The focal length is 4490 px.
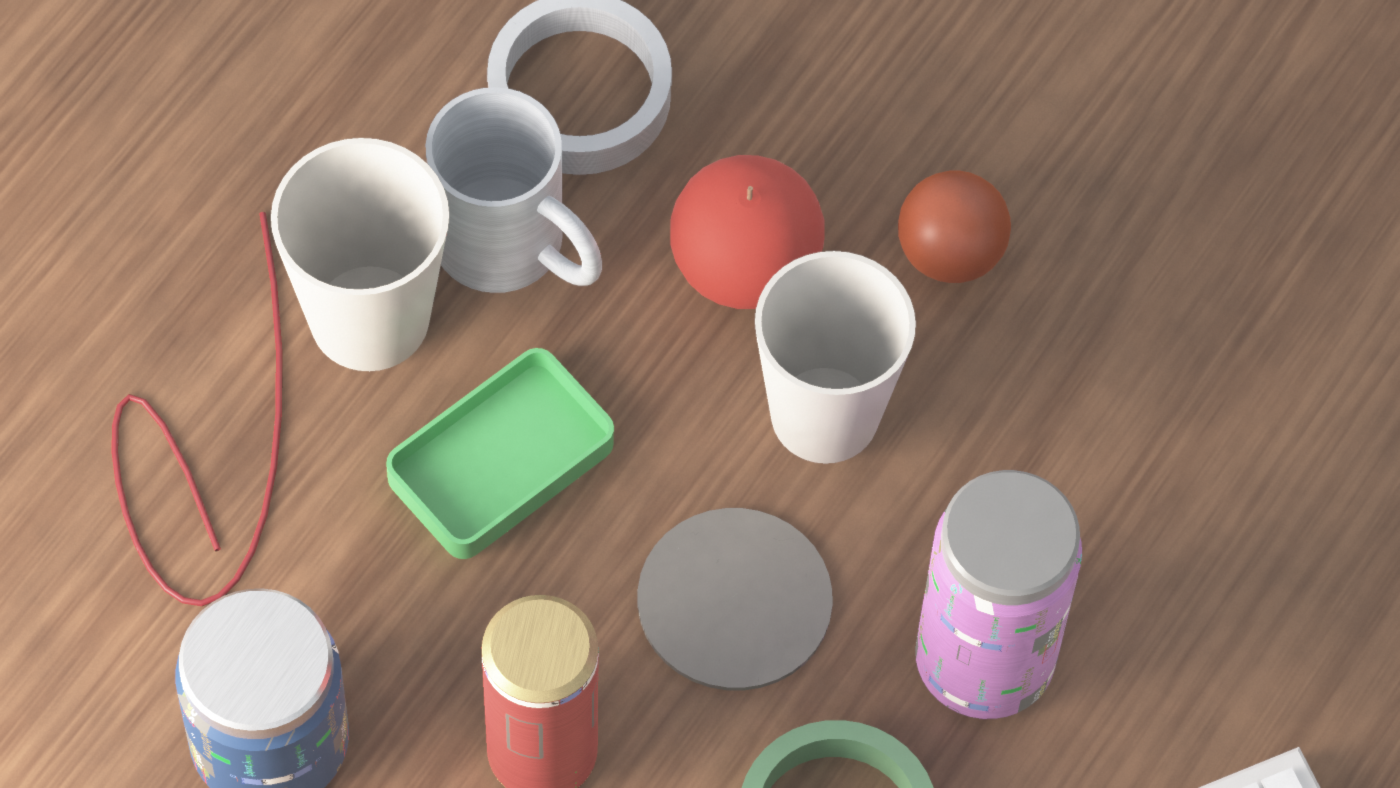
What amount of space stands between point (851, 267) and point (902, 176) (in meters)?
0.14

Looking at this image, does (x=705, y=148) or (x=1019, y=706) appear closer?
(x=1019, y=706)

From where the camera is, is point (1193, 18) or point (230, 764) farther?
point (1193, 18)

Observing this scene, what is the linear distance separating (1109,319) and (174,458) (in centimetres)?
47.5

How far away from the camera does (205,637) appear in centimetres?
207.1

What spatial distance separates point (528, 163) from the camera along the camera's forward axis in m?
2.27

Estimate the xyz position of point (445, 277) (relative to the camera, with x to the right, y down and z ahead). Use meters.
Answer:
(-0.129, -0.059, 2.271)

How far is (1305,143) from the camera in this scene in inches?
91.21

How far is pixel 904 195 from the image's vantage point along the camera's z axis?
7.539 ft

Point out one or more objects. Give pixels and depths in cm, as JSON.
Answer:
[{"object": "tray", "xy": [500, 453], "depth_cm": 222.6}, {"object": "coaster", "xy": [734, 599], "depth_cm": 219.4}]

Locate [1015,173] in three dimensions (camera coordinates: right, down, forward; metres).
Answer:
(0.162, -0.113, 2.305)

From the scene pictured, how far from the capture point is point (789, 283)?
2.17 metres

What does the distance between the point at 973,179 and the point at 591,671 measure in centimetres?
36.2

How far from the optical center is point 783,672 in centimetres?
217.8

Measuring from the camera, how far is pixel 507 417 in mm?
2235

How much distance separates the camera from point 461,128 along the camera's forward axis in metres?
2.23

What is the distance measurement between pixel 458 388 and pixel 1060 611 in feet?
1.14
